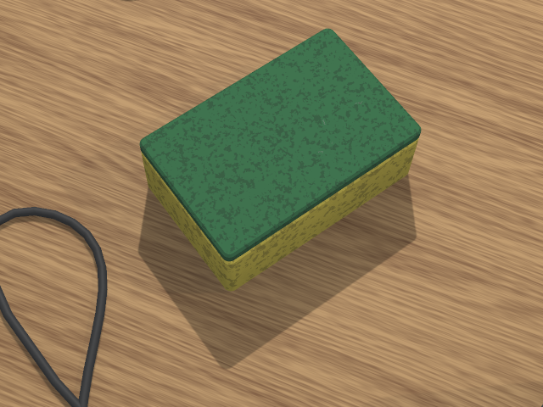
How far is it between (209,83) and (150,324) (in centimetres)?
12.3

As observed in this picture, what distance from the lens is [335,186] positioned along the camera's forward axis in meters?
0.411

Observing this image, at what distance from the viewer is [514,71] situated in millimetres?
485

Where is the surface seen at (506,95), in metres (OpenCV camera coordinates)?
(0.112, -0.052, 0.479)

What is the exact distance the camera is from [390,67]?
1.592 feet

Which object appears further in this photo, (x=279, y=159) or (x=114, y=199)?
(x=114, y=199)

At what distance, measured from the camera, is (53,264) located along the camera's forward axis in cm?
43.7

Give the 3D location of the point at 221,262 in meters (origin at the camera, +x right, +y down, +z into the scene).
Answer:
(-0.021, 0.024, 0.409)

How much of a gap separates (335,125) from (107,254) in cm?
11.5

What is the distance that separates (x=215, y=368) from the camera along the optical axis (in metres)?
0.419

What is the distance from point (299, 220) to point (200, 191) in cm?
4.3

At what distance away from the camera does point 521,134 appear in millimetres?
470

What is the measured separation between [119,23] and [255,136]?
117 mm

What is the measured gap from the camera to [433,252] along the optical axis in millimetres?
443

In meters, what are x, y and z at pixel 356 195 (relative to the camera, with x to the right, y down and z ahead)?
(0.037, -0.003, 0.435)

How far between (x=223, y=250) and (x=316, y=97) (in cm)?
8.1

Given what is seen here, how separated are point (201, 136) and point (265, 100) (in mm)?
32

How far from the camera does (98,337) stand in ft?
1.379

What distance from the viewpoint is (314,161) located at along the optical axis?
416 millimetres
